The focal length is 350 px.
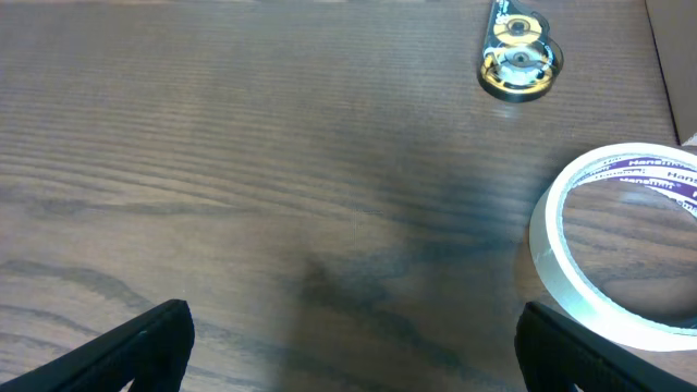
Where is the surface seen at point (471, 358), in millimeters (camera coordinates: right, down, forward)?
(54, 73, 158)

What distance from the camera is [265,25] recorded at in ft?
0.903

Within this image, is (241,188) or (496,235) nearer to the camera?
(496,235)

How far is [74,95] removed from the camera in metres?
0.270

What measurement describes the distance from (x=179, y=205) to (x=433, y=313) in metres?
0.159

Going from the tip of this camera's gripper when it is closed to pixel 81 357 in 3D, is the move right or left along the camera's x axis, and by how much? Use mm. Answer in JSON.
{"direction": "left", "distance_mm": 48}

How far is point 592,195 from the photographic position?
0.600 feet

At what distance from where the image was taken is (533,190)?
189 millimetres

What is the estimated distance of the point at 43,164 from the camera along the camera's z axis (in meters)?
0.243

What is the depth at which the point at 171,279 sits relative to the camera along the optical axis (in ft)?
0.635

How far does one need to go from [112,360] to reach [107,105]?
0.256m

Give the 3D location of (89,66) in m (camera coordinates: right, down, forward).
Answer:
(-0.211, -0.104, 0.282)

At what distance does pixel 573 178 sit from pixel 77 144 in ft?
1.012

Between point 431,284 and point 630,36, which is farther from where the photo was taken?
point 630,36

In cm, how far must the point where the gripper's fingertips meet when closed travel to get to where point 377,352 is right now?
8.1

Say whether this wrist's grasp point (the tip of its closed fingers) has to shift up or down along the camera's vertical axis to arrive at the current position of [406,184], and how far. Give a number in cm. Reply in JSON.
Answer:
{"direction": "up", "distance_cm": 4.0}

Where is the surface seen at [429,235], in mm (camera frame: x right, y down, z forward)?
(41, 21, 185)

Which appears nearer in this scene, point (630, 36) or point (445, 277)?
point (445, 277)

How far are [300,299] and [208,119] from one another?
14.1 cm

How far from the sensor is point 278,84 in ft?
0.806

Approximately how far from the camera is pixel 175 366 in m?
0.092

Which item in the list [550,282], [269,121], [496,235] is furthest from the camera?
[269,121]

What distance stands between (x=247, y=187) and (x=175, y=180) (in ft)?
0.163

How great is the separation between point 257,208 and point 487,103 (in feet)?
0.499

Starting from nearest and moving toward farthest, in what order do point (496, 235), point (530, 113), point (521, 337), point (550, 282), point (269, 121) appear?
point (521, 337) < point (550, 282) < point (496, 235) < point (530, 113) < point (269, 121)

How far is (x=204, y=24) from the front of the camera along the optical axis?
286 mm

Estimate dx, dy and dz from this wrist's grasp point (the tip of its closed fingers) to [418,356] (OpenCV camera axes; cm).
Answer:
(3.2, 4.0, 6.6)
